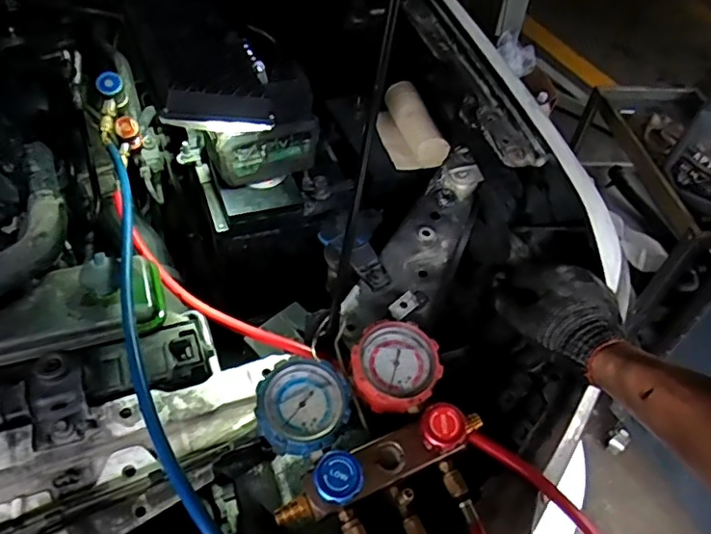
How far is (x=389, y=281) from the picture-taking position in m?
0.59

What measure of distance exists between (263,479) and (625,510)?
1.25 m

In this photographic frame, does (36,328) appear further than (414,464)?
Yes

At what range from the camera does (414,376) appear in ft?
1.50

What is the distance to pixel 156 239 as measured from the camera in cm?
79.2

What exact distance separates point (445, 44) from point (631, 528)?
4.130 feet

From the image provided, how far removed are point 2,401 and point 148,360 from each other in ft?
0.38

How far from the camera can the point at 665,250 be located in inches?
54.29

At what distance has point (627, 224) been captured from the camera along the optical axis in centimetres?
147.2

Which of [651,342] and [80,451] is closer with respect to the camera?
[80,451]

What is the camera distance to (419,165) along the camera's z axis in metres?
0.72

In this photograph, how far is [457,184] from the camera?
660 mm

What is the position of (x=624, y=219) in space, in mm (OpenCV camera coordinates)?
(702, -124, 1477)

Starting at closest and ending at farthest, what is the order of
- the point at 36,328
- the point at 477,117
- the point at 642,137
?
the point at 36,328 → the point at 477,117 → the point at 642,137

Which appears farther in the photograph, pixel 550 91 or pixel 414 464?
pixel 550 91

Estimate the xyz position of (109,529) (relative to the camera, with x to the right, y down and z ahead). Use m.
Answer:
(-0.175, 0.187, 0.404)

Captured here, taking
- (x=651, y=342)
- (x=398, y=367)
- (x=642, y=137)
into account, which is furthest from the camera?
(x=651, y=342)

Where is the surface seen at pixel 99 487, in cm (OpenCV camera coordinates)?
(-19.8, 17.1, 43.9)

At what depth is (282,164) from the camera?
2.066ft

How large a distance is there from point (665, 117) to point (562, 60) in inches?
26.54

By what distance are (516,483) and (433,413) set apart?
9.9cm

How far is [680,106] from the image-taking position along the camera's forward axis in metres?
1.27

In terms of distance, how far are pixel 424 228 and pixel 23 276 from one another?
420 mm
